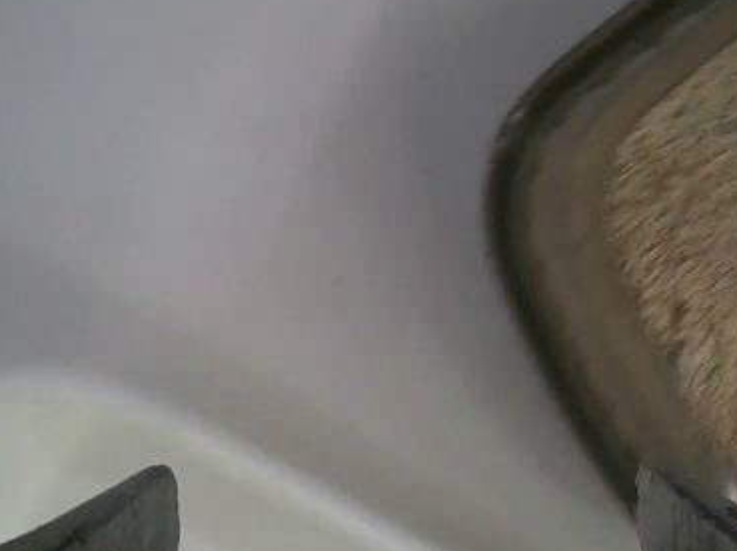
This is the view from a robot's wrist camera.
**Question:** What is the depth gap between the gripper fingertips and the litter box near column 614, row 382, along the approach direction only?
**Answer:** 88mm

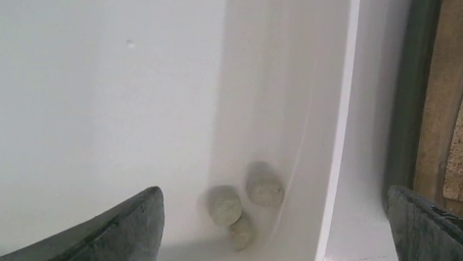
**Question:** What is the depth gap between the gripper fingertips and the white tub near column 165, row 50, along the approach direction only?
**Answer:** 201mm

